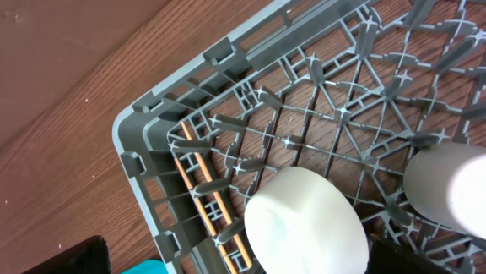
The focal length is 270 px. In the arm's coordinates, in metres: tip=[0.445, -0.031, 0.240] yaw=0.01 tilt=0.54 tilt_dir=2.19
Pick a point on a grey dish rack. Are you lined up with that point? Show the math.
Grey dish rack: at (396, 89)
Spot straight below the gripper: (292, 196)
Error right in the picture ~ 0.084 m
Error up in the picture ~ 0.089 m
Picture right, in the arm's axes = (cos(yaw), sin(yaw)) = (cos(0.01), sin(0.01)) = (1.000, 0.010)
Picture up, in the arm's axes = (-sin(yaw), cos(yaw)) = (-0.010, 1.000)
Move = error right * picture right + error up * picture up = 0.084 * (1.000, 0.010) + 0.089 * (-0.010, 1.000) = (0.083, 0.090) m
Target = tip + move = (0.445, -0.031) + (0.083, 0.090) = (0.528, 0.059) m
Length of the move = sqrt(0.083**2 + 0.090**2) = 0.122 m
Lined up (within 0.02 m)? 0.122 >= 0.02, so no
